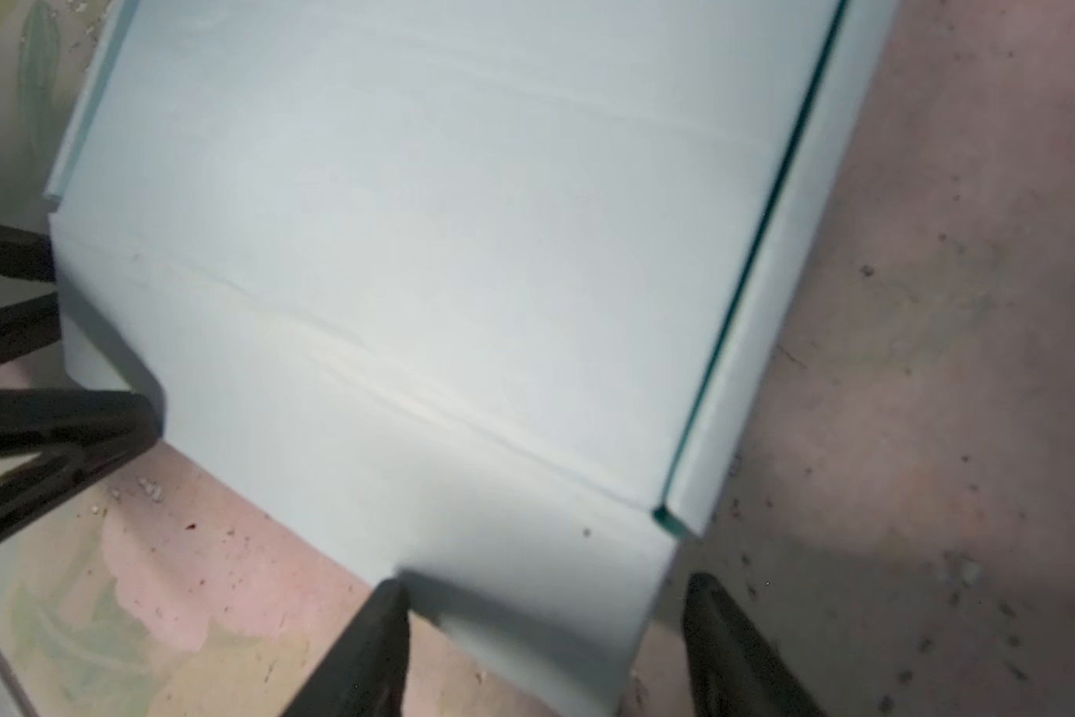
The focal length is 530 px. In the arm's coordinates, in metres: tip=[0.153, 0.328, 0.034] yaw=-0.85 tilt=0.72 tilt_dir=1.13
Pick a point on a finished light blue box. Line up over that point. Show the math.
Finished light blue box: pixel (481, 72)
Where the gripper would land: (532, 605)
Offset right in the picture ≈ -0.001 m
Offset up in the picture ≈ 0.085 m
Picture right, in the arm's axes = (cos(yaw), sin(yaw)) = (cos(-0.85), sin(-0.85)) = (0.660, -0.751)
Picture up, in the arm's axes = (-sin(yaw), cos(yaw)) = (0.751, 0.660)
Move = offset right * picture right + offset up * picture up = -0.001 * (0.660, -0.751) + 0.085 * (0.751, 0.660) = (0.063, 0.057) m
Target = tip + move = (0.153, 0.328) + (0.063, 0.057) = (0.216, 0.385) m
Length of the move = sqrt(0.063^2 + 0.057^2) = 0.085 m
Lined up already (within 0.02 m)? 0.085 >= 0.02, so no
